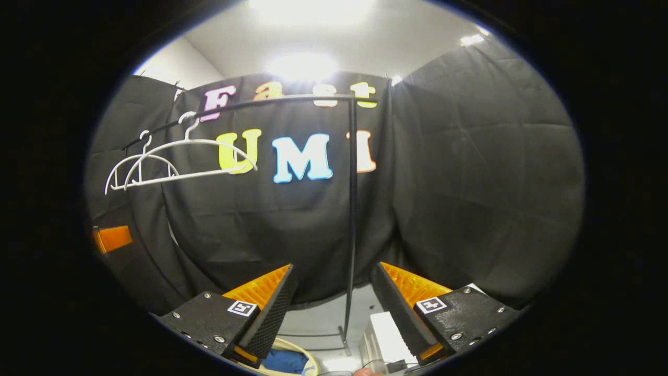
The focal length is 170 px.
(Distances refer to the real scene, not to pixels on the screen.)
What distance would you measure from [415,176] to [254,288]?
102.4 centimetres

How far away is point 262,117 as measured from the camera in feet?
3.023

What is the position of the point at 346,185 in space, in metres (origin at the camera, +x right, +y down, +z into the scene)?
(0.070, -0.046, 1.055)

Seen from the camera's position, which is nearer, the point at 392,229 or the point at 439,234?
the point at 439,234

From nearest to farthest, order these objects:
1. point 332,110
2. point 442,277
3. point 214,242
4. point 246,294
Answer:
1. point 246,294
2. point 442,277
3. point 214,242
4. point 332,110

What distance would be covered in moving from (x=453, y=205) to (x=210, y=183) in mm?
1331

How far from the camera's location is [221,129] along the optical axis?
0.853m

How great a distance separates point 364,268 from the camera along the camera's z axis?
116.5 centimetres

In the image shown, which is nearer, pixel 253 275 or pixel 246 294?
pixel 246 294

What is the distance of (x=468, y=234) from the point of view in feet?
1.737

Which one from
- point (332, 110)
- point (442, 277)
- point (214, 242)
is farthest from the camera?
point (332, 110)

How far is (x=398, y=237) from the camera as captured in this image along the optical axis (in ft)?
3.564

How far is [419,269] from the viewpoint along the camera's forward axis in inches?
31.75

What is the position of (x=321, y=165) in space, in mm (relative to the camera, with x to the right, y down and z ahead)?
(-89, -187, 1018)

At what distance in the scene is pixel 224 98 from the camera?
32.27 inches

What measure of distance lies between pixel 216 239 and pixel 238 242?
156mm

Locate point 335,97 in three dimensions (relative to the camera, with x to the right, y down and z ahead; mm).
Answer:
(-1, -233, 310)

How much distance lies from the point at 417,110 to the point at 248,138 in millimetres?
1094

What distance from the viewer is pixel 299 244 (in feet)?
3.221

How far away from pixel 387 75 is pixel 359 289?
84.55 inches

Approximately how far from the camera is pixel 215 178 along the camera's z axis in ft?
2.698

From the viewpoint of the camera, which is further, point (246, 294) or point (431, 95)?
point (431, 95)

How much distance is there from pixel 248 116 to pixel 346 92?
0.730 metres
